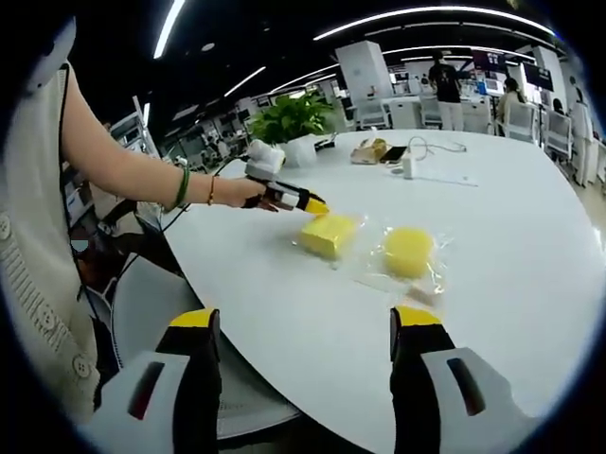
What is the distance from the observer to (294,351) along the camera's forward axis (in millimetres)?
234

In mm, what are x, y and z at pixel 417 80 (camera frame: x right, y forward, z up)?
(3054, 3704, 3884)

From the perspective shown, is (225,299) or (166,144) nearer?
(225,299)

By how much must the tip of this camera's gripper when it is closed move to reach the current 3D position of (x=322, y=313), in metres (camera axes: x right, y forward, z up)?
(0.016, 0.145, -0.077)

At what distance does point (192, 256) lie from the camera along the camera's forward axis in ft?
1.762

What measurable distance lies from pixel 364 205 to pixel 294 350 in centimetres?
35.4

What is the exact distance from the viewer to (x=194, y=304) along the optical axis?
0.383 meters

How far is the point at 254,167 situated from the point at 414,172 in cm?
42.8

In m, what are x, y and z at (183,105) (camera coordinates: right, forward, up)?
(-3.070, 3.713, 3.018)

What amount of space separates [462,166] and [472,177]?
78 mm

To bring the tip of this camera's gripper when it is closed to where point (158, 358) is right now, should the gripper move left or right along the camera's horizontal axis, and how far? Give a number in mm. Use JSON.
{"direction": "left", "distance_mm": 72}

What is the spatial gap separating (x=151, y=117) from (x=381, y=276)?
18.186 feet

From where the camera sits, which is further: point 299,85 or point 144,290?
point 299,85

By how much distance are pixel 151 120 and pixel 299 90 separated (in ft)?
12.994

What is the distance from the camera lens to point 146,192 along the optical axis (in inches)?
11.00

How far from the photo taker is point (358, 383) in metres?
0.171

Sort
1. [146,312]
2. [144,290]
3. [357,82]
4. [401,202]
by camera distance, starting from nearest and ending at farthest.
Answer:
[146,312] < [144,290] < [401,202] < [357,82]

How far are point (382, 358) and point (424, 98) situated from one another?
11.020ft

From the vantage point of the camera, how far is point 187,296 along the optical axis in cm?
39.8

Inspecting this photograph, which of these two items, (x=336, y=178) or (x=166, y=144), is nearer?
(x=336, y=178)

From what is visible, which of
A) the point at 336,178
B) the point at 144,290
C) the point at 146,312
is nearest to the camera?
the point at 146,312

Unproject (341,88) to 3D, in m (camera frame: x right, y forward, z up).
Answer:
(1.004, 4.429, 3.676)

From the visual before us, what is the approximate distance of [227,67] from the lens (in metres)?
3.286

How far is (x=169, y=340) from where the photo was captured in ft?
0.215

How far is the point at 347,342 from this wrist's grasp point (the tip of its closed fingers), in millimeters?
144

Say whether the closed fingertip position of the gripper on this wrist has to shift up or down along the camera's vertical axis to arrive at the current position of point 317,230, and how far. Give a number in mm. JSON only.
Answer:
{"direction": "up", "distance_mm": 44}

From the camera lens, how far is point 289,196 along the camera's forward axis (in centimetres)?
38.7
